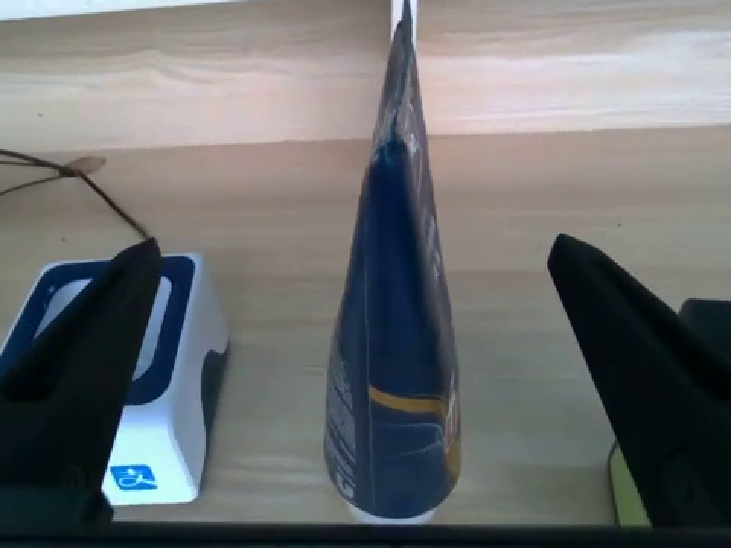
Q1. What's the range from the camera to the spot at <25, 484>?
A1. 6.1 cm

Q2. I want to know how far the spot at <619, 372> is from the tube @ <393, 350>.
A2. 5.0 cm

Q3. the camera and the tube @ <393, 350> less than 30 cm apart? Yes or no?
A3. yes

